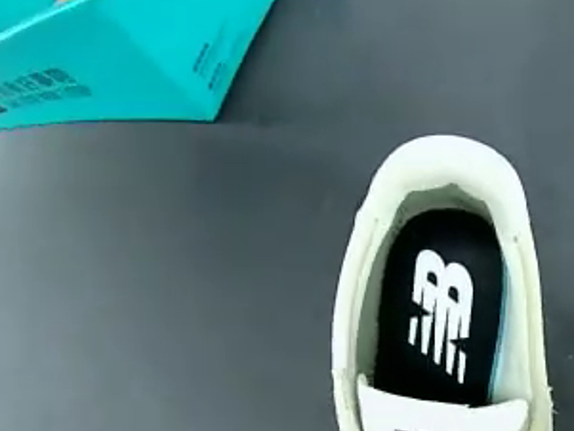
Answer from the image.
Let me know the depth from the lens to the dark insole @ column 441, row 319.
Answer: 166 mm.
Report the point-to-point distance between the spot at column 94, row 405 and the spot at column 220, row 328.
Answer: Looks like 134 mm.
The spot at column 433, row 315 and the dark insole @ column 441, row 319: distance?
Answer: About 4 mm, straight-line.
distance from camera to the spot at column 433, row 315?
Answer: Maybe 168 mm.
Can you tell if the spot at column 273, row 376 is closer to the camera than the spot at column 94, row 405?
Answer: Yes.
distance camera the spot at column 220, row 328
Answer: Its depth is about 239 mm.
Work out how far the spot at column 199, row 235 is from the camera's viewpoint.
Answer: Depth: 257 mm.
